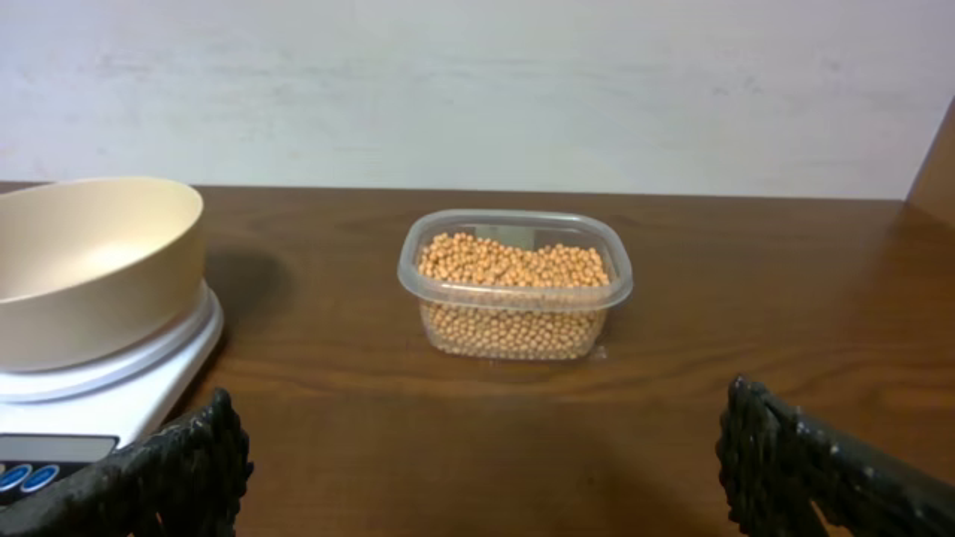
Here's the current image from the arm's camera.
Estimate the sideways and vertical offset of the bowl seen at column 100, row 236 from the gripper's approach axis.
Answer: left by 28.6 cm, then down by 6.0 cm
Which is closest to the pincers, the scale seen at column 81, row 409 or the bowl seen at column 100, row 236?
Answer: scale
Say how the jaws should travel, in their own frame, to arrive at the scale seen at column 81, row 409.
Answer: left by 23.1 cm, then down by 12.3 cm, then forward by 14.8 cm
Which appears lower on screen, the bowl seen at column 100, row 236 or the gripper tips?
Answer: the gripper tips
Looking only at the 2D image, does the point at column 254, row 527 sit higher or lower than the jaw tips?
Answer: lower
